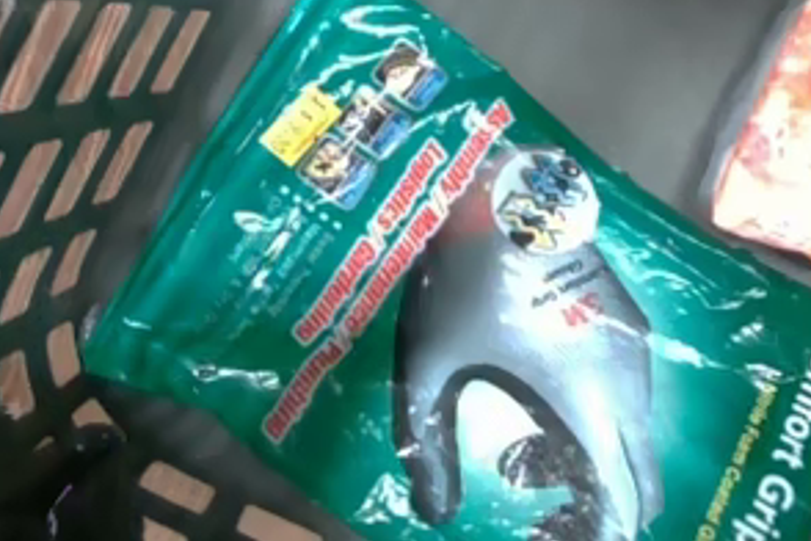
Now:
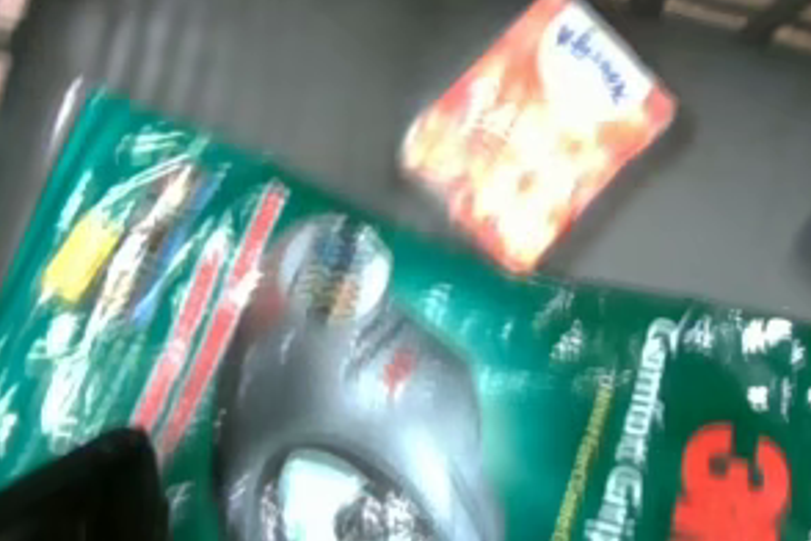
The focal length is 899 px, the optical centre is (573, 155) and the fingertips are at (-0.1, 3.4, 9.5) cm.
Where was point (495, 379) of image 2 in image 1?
[671, 352]
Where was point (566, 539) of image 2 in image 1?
[716, 527]
